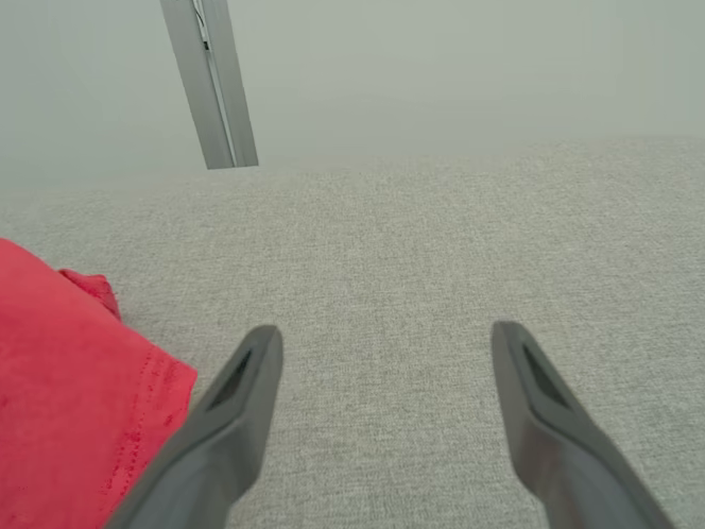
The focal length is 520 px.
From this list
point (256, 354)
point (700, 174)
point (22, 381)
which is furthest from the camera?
point (700, 174)

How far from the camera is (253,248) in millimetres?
318

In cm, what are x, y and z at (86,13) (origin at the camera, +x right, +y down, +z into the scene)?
(-32.4, -30.6, 65.7)

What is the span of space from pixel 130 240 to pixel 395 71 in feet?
1.558

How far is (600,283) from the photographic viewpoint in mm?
268

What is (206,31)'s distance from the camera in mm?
672

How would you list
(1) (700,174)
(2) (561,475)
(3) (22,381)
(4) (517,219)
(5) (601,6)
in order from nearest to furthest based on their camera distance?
(2) (561,475)
(3) (22,381)
(4) (517,219)
(1) (700,174)
(5) (601,6)

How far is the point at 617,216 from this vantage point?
0.325 meters

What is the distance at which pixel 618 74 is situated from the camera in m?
0.700

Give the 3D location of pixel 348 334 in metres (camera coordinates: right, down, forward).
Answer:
(-0.002, 0.033, 0.247)

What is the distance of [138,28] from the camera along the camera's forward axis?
2.187 feet

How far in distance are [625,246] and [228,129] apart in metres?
0.580

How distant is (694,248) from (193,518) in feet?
1.032

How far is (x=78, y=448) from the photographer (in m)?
0.160

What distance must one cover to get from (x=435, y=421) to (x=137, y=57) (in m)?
0.656

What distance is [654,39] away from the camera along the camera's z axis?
675 mm

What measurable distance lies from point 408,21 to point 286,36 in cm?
15.4

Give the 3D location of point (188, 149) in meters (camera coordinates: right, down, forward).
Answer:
(-0.230, -0.161, 0.753)

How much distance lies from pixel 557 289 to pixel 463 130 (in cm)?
51.7

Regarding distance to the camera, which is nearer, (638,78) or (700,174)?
(700,174)

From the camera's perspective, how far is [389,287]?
0.902 feet

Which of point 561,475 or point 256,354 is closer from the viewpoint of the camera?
point 561,475

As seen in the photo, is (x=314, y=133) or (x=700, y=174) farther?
(x=314, y=133)
